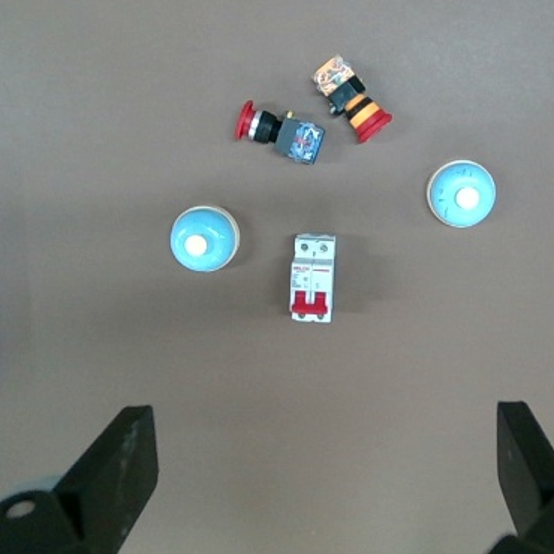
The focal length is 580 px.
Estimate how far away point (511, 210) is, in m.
0.56
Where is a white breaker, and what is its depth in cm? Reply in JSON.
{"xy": [312, 268], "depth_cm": 50.5}
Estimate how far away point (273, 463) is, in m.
0.60
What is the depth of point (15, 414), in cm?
58.9
